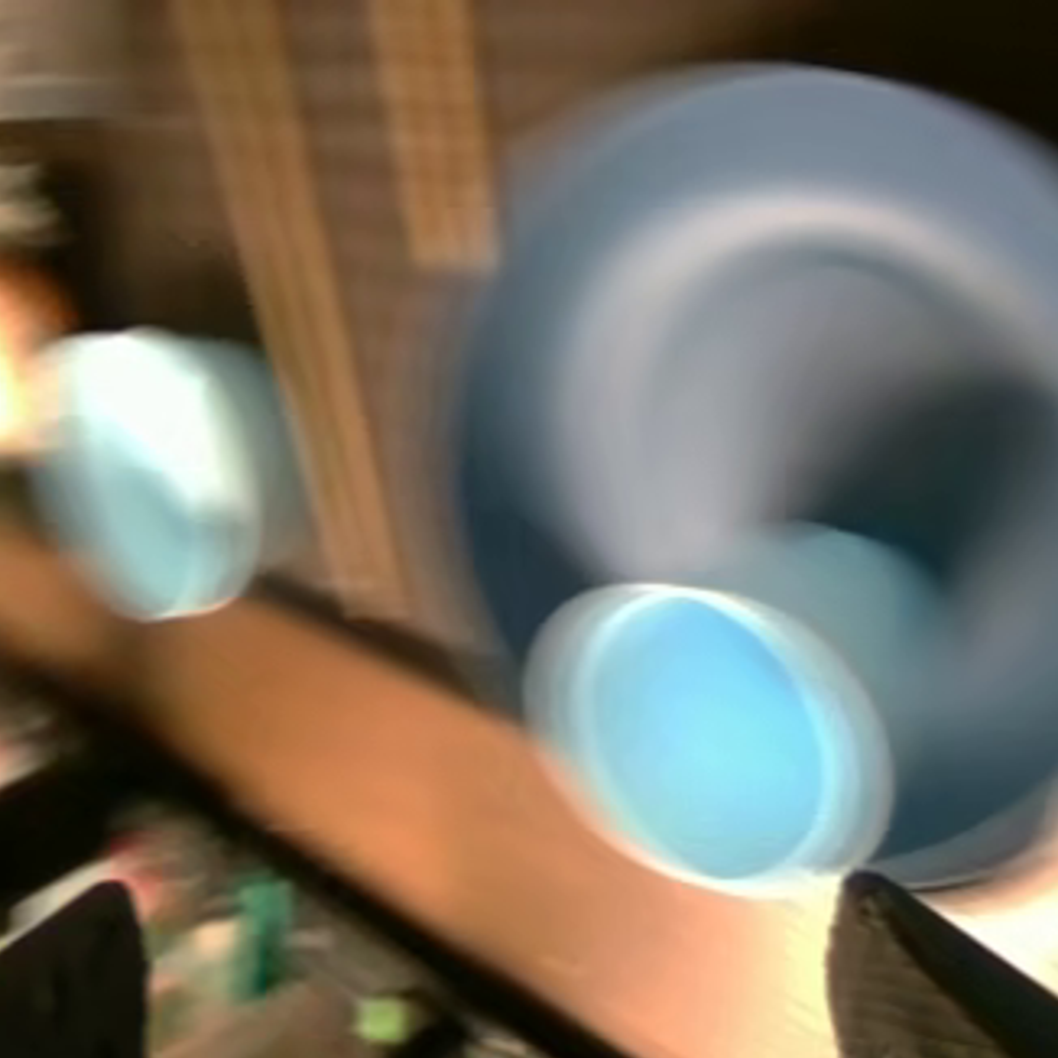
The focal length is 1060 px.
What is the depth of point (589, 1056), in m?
0.441
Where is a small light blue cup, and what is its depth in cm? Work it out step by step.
Pixel: (722, 686)
Edges: (575, 776), (926, 667)
Apparent size = √((926 − 575)² + (776 − 667)²) = 368 px
Physical size ≈ 9.1 cm
Distance from the camera = focal length × physical size ÷ apparent size = 1060 × 9.1 ÷ 368 = 26.2 cm
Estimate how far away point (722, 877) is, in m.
0.251
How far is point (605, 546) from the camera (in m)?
0.341
